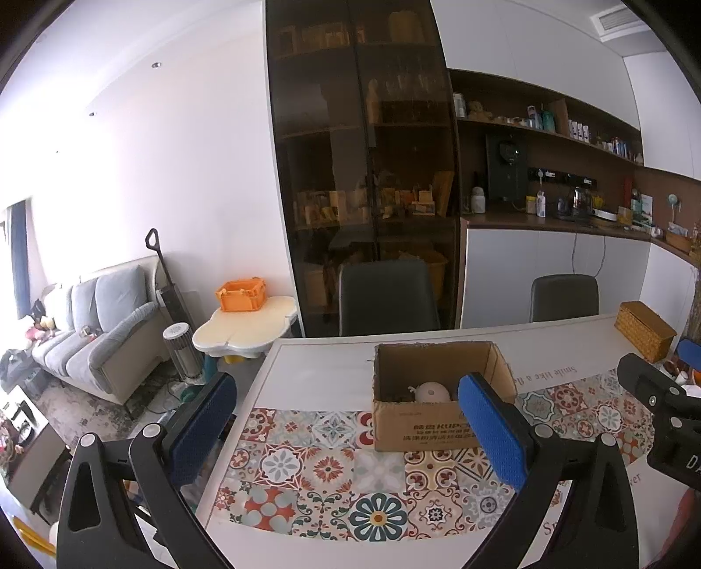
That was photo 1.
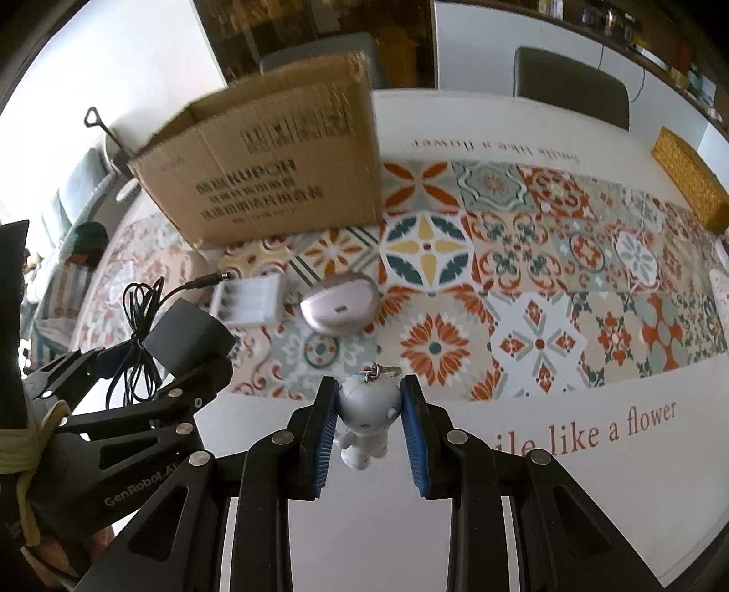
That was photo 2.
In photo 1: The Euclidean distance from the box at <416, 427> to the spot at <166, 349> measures 211.3 centimetres.
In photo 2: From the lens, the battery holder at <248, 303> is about 24.8 centimetres away.
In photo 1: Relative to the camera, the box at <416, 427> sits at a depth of 39.0 centimetres.
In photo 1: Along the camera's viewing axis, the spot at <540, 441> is 6.0 centimetres out.
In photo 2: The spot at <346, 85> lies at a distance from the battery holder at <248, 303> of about 20.4 centimetres.
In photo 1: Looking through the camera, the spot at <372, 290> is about 107.9 centimetres away.
